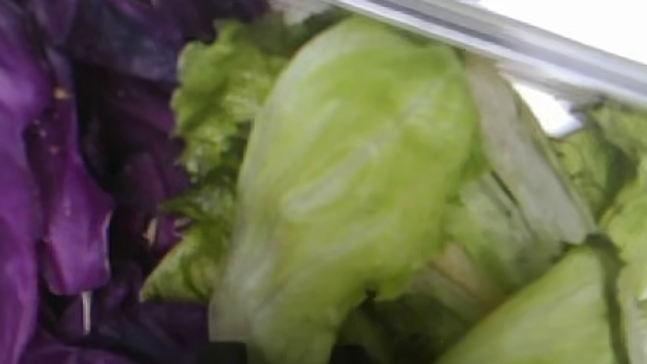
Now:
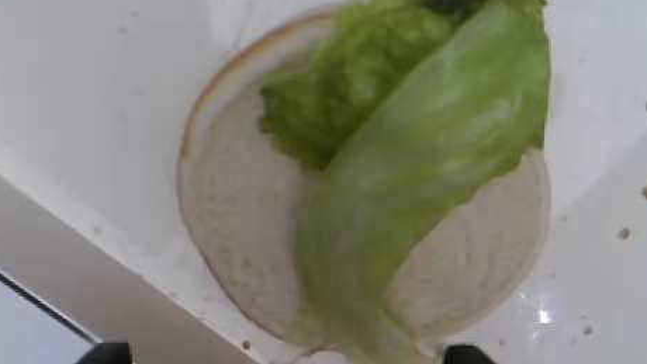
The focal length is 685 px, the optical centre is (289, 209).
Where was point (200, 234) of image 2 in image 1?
out of view
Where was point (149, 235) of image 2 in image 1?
out of view
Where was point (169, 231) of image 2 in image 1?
out of view
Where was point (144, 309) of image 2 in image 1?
out of view
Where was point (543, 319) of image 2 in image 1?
out of view
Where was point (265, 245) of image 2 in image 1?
out of view
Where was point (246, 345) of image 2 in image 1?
out of view
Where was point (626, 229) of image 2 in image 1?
out of view
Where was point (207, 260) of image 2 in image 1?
out of view
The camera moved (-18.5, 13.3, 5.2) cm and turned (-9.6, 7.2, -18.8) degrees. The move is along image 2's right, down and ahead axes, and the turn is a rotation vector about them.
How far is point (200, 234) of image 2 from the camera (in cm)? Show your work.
In image 1: out of view, so can't triangulate
Depth by eye: about 18.4 cm
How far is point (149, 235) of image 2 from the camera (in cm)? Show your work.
In image 1: out of view, so can't triangulate
Depth by eye: about 20.3 cm
